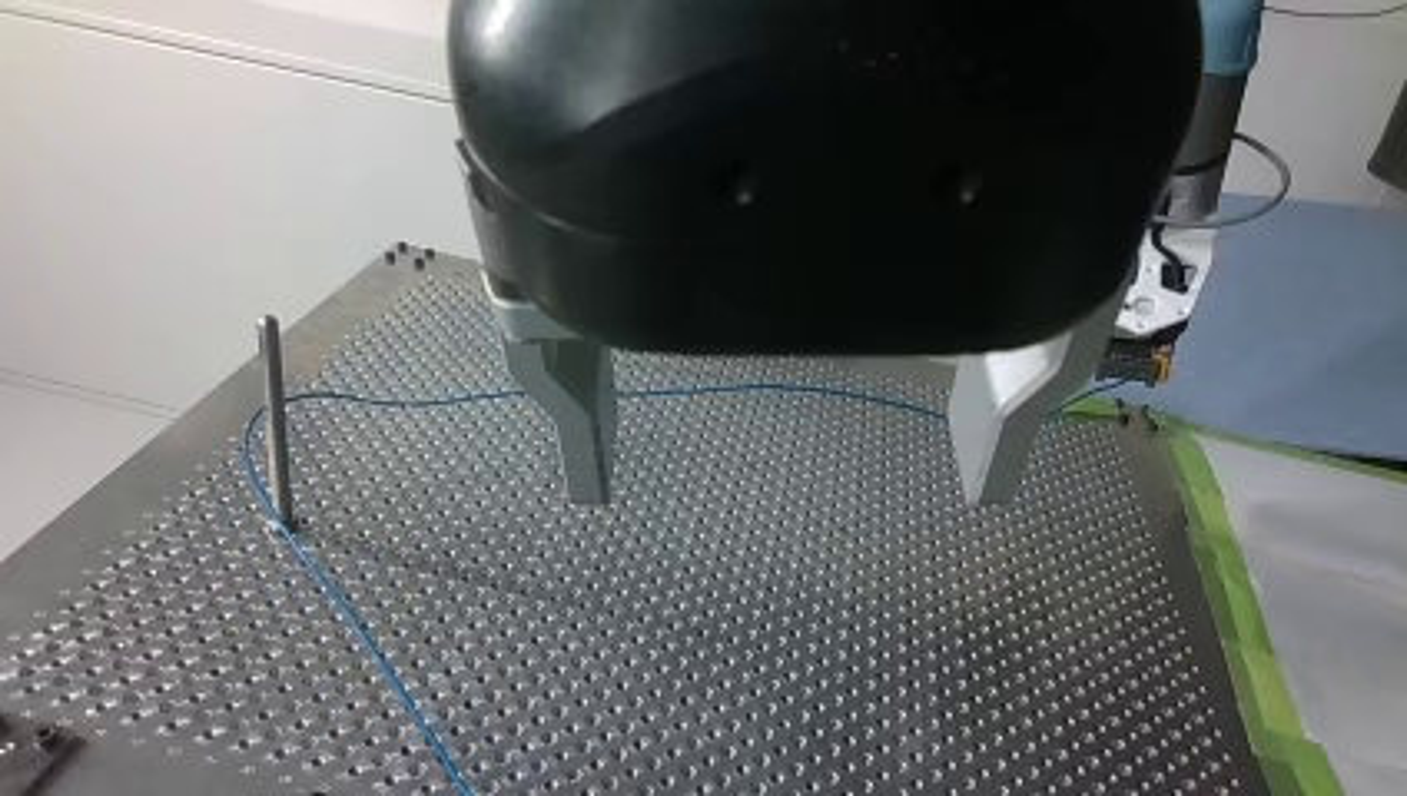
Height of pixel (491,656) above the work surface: 0 millimeters
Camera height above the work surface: 456 millimeters
